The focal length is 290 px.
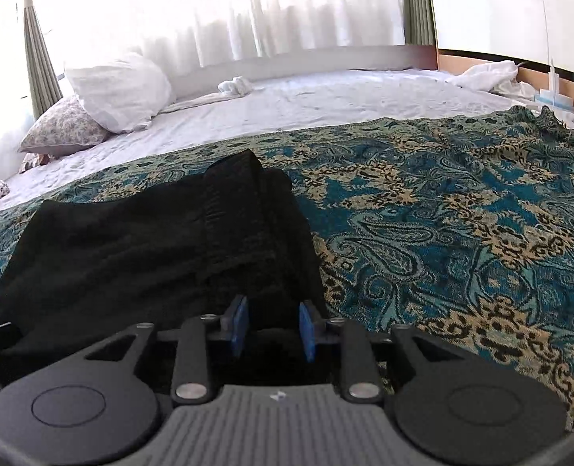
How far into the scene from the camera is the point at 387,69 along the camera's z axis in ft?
4.68

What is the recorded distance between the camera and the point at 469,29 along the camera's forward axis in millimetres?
890

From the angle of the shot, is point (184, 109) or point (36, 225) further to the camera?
point (184, 109)

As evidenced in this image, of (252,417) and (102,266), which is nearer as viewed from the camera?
(252,417)

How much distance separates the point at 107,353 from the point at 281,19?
1676mm

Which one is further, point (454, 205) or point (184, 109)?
point (184, 109)

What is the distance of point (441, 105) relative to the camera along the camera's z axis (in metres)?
0.56

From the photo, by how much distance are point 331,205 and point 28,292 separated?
284mm

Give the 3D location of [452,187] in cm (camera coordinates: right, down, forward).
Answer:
(17.0, -4.7, 26.8)

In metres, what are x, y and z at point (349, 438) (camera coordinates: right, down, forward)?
(0.011, 0.036, 0.043)

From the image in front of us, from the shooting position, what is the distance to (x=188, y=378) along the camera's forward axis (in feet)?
0.20

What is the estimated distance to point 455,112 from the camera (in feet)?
1.67

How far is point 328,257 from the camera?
214 mm

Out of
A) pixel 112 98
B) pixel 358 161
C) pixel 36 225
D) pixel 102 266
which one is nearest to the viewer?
pixel 102 266

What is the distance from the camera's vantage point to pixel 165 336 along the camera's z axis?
84 mm

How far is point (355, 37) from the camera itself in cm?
133.9

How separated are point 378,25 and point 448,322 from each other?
5.630 feet

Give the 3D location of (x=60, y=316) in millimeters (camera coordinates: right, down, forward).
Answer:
(-156, 58, 155)

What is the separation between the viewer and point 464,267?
18.1 centimetres

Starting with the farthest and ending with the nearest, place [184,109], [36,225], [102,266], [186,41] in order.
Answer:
1. [186,41]
2. [184,109]
3. [36,225]
4. [102,266]

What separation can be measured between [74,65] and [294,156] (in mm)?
959

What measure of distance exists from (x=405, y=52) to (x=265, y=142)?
1453 mm

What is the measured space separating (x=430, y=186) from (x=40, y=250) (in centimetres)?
40.0
